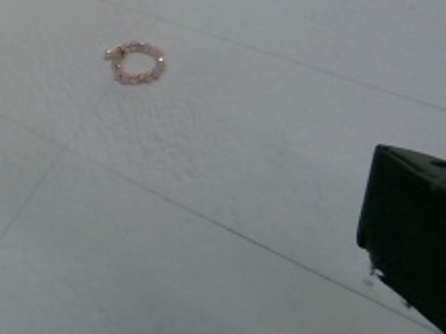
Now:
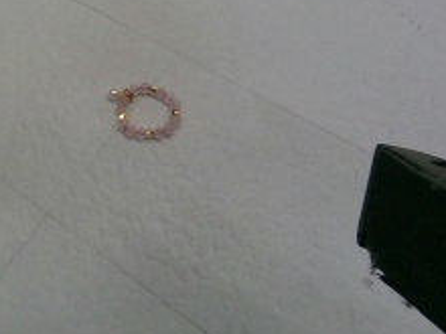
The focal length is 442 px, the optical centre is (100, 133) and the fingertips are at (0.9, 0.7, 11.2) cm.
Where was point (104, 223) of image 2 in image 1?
[110, 148]
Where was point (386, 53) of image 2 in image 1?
out of view
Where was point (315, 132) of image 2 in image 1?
[275, 60]
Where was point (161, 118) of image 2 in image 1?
[148, 65]
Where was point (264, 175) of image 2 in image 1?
[237, 96]
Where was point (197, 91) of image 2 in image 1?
[177, 43]
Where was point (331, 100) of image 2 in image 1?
[286, 35]
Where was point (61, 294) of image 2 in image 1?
[81, 204]
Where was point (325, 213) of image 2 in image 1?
[288, 118]
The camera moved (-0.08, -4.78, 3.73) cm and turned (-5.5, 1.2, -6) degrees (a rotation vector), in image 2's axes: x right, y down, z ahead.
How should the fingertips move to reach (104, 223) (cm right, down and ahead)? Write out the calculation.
In image 1: (110, 148)
Lens distortion: small
With the camera's turn undone = (110, 148) rotated by (5.5, -1.2, 6) degrees = (101, 106)
Disparity in y = 106 − 223 = -117 px
Pixels from centre = 106 − 133 = -27 px
Depth = (focal length × move down − pixels from centre × move ahead) / disparity = (442 × (-4.78) − (-27) × 3.73) / (-117) = (-2112.76 − (-100.71)) / (-117) = -2012.05 / (-117) = 17.2 cm
Right of the camera = (x − centre x) × depth / focal length = (104 − 100) × 17.2 / 442 = 0.2 cm
Down from the camera = (y − centre y) × depth / focal length = (223 − 133) × 17.2 / 442 = 3.5 cm
Offset = (right, down, depth) − fingertips = (0.2, 3.5, 17.2) − (0.9, 0.7, 11.2) = (-0.7, 2.8, 6.0) cm
Between the fingers? no
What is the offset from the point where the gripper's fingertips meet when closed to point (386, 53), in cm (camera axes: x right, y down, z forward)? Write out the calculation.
In image 1: out of view, so can't triangulate
Depth by eye ≈ 19.2 cm
Right of the camera = (x − centre x) × depth / focal length = (386 − 100) × 19.2 / 442 = 12.4 cm
Down from the camera = (y − centre y) × depth / focal length = (53 − 133) × 19.2 / 442 = -3.5 cm
Offset = (right, down, depth) − fingertips = (12.4, -3.5, 19.2) − (0.9, 0.7, 11.2) = (11.5, -4.2, 8.0) cm
Between the fingers? no
